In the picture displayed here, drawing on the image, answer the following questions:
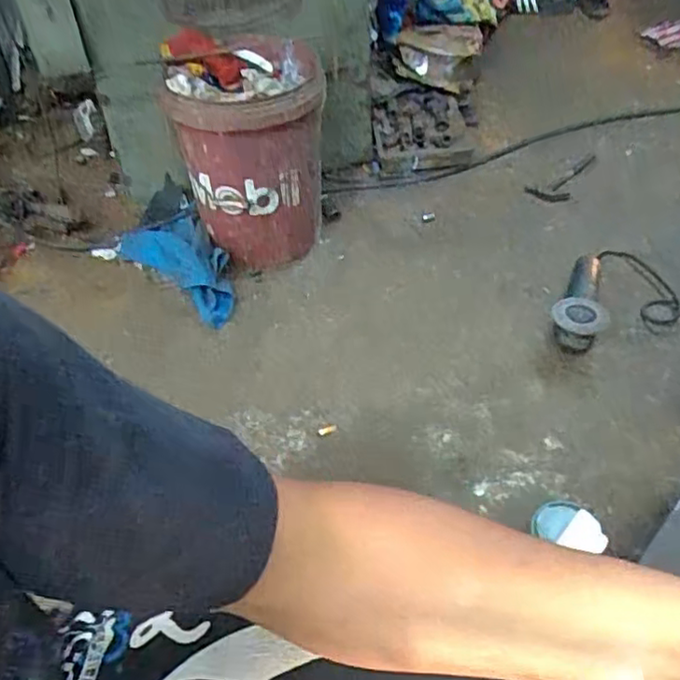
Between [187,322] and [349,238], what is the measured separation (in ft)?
1.457

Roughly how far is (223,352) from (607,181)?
1.064 meters

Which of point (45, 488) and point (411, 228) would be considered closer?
point (45, 488)

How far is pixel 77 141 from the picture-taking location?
1.582 meters

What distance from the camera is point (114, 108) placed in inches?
50.40

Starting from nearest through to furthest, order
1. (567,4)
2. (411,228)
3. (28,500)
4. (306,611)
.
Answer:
(28,500) → (306,611) → (411,228) → (567,4)

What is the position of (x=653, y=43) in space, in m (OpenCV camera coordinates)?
(1.064, -1.007, 2.185)

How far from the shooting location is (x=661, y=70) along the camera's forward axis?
215.5 centimetres

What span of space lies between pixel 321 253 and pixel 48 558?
121.1cm

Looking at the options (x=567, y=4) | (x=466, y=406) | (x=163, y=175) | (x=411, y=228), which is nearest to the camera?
(x=466, y=406)

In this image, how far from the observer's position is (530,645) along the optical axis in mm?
295

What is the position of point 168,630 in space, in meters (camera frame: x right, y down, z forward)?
(-0.109, 0.186, 0.410)

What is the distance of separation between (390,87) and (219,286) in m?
0.825

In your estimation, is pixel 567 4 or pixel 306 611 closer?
pixel 306 611

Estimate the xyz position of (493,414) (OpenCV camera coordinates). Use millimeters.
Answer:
(267, 129, 1118)

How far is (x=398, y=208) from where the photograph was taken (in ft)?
5.061

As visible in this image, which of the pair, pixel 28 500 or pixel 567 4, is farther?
pixel 567 4

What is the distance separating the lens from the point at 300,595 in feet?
1.067

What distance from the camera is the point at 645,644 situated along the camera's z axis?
276 millimetres

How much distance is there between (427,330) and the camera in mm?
1281

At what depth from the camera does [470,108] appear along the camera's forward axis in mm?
1729

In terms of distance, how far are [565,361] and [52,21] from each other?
3.572 feet

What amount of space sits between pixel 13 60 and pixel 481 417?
58.62 inches
